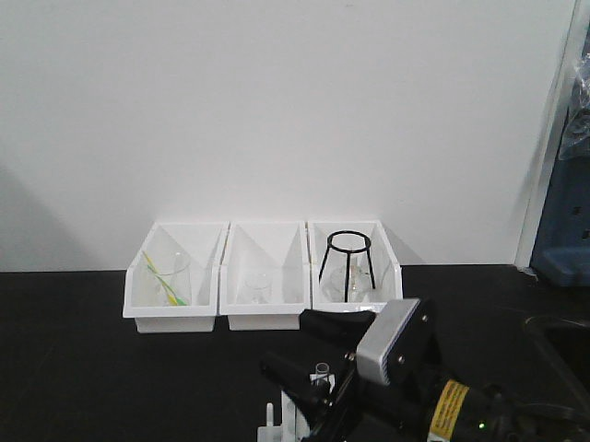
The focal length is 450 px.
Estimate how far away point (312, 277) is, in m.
0.78
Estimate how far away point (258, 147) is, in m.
0.89
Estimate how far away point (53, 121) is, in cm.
85.2
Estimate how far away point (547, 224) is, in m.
0.93
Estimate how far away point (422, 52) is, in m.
0.82
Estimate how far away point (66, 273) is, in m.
0.98
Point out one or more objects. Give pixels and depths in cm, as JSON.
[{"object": "black wire tripod stand", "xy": [349, 242], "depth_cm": 95.7}, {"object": "yellow green stirring rod", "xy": [174, 298], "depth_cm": 86.1}, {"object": "clear glassware under tripod", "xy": [332, 284], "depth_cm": 91.9}, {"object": "large clear glass beaker", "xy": [172, 273], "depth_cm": 96.0}, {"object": "blue grey pegboard drying rack", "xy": [561, 248], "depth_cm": 95.4}, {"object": "small clear glass beaker", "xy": [261, 284], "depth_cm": 92.0}]
